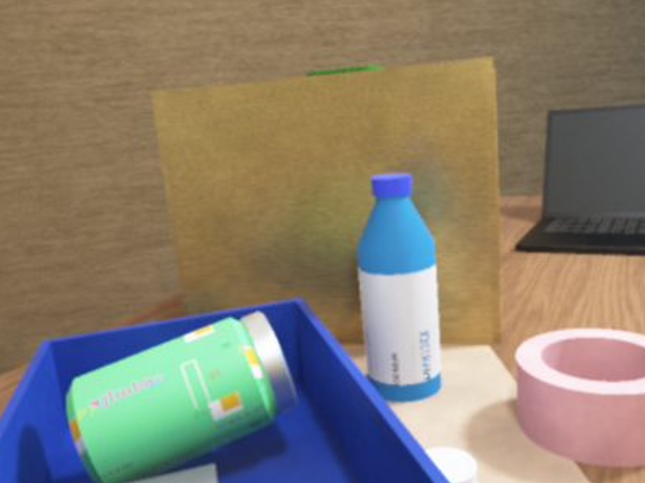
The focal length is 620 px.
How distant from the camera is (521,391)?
41.0 cm

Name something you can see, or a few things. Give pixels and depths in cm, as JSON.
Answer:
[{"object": "bottle", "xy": [399, 295], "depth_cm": 45.5}, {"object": "jar", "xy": [179, 401], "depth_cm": 34.8}]

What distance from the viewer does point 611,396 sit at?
357mm

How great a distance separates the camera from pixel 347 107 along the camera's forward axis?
55.2cm

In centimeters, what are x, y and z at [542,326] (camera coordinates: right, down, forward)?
(21.7, 8.4, 60.0)

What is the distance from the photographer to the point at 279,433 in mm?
440

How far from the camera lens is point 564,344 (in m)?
0.443

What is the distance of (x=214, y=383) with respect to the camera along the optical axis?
0.353 metres

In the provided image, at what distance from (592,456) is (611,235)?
1.953ft

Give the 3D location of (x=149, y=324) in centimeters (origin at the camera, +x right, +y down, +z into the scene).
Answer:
(-13.4, 6.5, 48.1)

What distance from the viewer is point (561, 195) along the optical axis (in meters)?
1.054

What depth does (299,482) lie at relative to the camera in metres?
0.379
